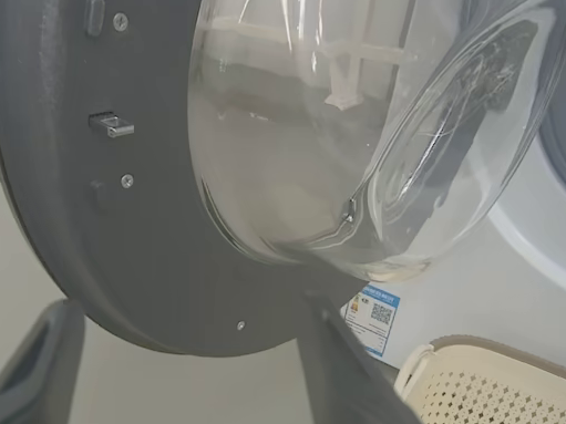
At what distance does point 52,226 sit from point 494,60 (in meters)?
0.263

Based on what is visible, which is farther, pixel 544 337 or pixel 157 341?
pixel 544 337

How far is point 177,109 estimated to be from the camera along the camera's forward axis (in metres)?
0.262

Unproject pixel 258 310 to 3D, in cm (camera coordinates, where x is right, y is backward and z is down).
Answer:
(-1.8, -38.7, 7.1)

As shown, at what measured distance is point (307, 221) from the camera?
0.304 metres

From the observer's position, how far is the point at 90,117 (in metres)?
0.226

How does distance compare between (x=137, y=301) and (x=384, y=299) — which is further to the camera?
(x=384, y=299)

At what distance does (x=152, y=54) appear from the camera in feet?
0.785

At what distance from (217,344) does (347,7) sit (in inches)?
8.94

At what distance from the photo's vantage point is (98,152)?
0.237 metres

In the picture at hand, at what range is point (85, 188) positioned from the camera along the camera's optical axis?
240 millimetres

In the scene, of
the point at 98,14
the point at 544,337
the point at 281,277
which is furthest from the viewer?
the point at 544,337

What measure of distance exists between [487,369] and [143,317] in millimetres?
471

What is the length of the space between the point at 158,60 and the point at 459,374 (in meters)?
0.541

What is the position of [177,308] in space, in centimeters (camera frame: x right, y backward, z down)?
(-6.3, -31.9, 5.9)

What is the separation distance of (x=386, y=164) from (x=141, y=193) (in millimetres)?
127

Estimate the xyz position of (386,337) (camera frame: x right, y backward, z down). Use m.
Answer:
(0.133, -0.729, 0.164)

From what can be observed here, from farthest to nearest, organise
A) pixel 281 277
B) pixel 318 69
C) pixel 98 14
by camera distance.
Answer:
1. pixel 281 277
2. pixel 318 69
3. pixel 98 14

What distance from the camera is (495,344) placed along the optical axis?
63.4 cm

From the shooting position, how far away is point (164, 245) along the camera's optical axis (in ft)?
0.955

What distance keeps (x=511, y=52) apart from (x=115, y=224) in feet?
0.830

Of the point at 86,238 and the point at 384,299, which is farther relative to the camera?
the point at 384,299

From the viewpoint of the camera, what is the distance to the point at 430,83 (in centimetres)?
29.3
